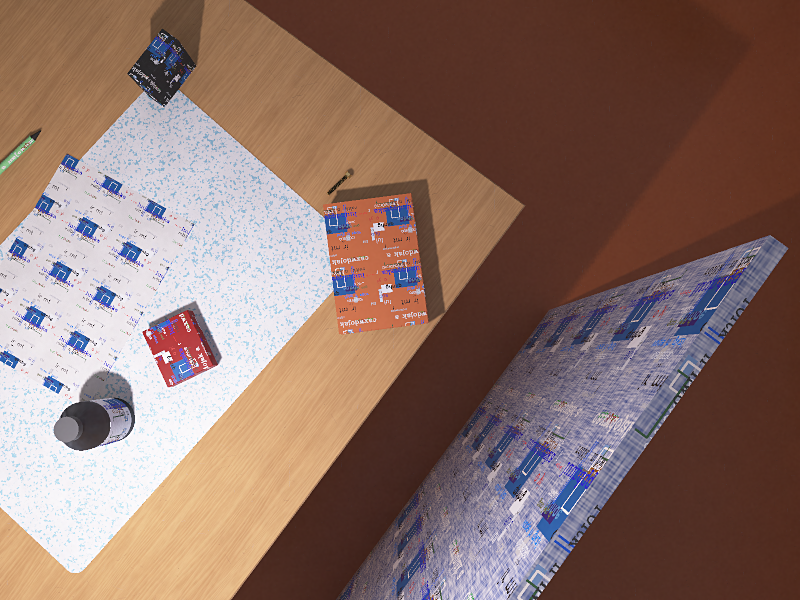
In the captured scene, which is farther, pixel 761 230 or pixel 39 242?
pixel 761 230

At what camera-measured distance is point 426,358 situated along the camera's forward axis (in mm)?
1702

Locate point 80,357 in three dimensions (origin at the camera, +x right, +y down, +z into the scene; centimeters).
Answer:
(-44.4, 8.0, 105.3)

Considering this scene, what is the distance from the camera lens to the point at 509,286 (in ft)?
5.62

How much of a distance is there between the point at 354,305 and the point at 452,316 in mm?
706

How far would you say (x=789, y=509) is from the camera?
5.490ft

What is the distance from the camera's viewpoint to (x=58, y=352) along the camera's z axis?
1.05 meters

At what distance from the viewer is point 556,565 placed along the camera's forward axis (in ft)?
2.17

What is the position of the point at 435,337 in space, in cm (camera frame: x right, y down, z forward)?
(8.0, 8.4, 170.5)

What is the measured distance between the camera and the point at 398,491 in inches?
66.09

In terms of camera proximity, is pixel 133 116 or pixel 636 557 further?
pixel 636 557

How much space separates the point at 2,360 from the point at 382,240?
554 mm

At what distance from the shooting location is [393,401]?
169.4 centimetres

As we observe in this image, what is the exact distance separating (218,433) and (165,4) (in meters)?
0.62

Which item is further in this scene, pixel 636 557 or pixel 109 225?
pixel 636 557

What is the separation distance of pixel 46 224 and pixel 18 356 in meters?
0.19

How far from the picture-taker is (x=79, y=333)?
41.58 inches
